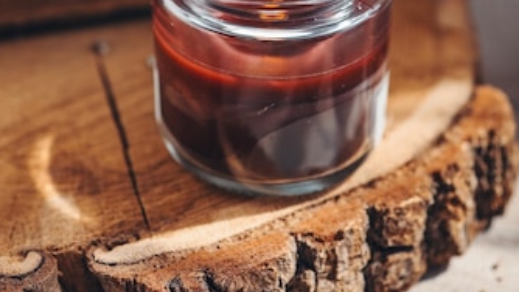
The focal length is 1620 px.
what is distance of the glass candle jar at (x=271, y=39) to the camera
Answer in cm. Just the number.
40.1
What is the longest dimension of the dark red wax at (x=269, y=100)? Answer in cm. Just the number.
5.7
